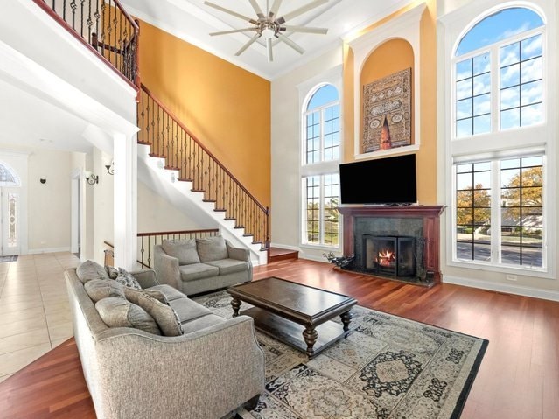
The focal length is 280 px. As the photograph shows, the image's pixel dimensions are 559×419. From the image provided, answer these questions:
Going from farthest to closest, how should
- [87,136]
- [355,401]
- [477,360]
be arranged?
[87,136]
[477,360]
[355,401]

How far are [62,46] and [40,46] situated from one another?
29cm

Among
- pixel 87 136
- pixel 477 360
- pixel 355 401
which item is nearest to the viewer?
pixel 355 401

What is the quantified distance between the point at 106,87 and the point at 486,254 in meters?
6.48

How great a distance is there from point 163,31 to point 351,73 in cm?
448

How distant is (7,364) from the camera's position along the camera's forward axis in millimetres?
2493

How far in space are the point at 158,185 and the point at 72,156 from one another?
619 cm

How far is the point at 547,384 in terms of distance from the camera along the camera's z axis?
2202mm

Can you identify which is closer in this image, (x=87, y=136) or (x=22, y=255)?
(x=87, y=136)

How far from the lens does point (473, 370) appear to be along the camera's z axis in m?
2.38

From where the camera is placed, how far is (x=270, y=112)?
875cm

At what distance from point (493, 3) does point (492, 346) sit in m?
5.42

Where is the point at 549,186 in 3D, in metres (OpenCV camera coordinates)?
(4.09, -0.34, 4.18)

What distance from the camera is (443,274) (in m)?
5.19

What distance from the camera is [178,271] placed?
4126 millimetres

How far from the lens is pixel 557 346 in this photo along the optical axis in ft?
9.05

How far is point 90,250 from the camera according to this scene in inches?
288

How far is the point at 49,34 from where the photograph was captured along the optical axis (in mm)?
2675

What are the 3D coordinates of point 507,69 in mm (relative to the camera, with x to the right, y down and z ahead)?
(3849, -2361, 4657)

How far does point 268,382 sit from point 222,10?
486 cm

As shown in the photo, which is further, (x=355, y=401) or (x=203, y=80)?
(x=203, y=80)

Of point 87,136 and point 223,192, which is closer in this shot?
point 87,136

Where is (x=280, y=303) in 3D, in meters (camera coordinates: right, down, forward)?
(0.01, 0.97, 2.82)
